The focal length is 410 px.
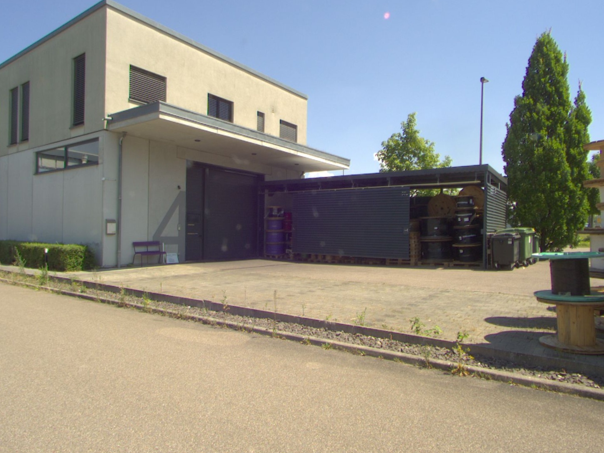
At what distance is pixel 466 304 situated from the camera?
8112 mm

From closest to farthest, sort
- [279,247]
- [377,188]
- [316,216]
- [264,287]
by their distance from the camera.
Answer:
[264,287] → [377,188] → [316,216] → [279,247]

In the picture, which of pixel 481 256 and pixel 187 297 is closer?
pixel 187 297

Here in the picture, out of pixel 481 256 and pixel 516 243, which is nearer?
pixel 516 243

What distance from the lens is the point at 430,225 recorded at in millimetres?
16196

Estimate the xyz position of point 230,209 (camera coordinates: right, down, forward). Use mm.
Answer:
(-3478, -795, 19783)

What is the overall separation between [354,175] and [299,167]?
192 inches

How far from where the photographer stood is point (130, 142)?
14915 mm

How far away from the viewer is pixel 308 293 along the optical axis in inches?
363

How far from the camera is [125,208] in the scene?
1478cm

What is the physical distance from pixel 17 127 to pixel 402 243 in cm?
1855

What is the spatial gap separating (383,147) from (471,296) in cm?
1722

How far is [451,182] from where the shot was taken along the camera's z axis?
1811cm

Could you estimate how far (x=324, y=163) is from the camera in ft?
67.3

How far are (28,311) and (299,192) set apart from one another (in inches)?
517

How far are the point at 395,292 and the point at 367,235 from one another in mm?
7591

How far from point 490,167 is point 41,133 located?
1815 centimetres

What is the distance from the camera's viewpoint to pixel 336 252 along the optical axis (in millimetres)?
17981

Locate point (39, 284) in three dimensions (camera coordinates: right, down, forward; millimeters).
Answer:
(-7267, 1530, 10984)

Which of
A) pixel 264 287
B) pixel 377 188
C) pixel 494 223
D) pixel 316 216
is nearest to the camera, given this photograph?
pixel 264 287

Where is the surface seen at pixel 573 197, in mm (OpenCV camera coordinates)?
(10833, -1119, 17019)

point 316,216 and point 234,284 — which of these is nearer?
point 234,284

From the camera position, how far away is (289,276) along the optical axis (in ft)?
40.7
